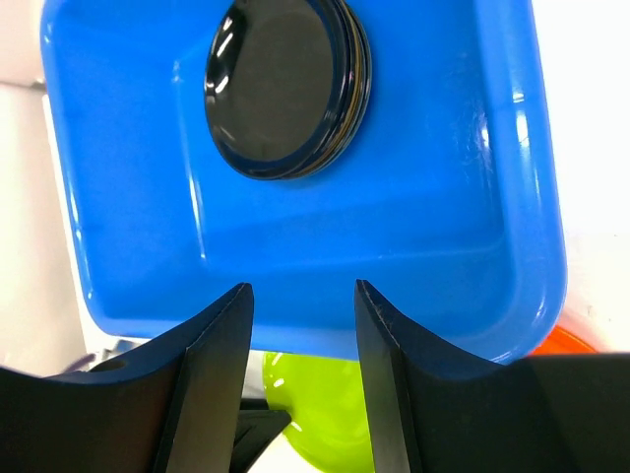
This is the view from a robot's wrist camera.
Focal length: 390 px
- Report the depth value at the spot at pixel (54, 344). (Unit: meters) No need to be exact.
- About 0.72 meters.
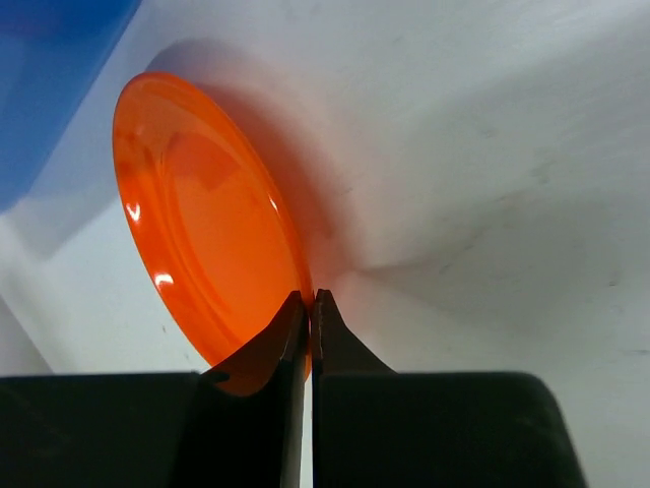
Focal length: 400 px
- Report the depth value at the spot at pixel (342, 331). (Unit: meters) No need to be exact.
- About 0.10 meters.
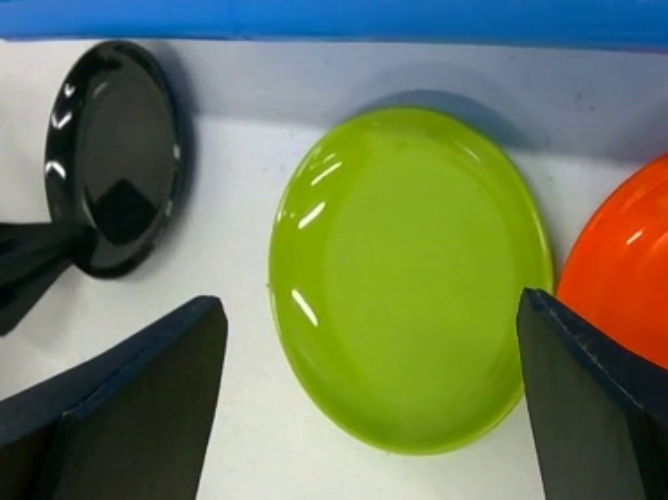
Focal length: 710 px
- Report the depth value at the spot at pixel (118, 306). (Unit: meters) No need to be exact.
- About 0.48 meters.
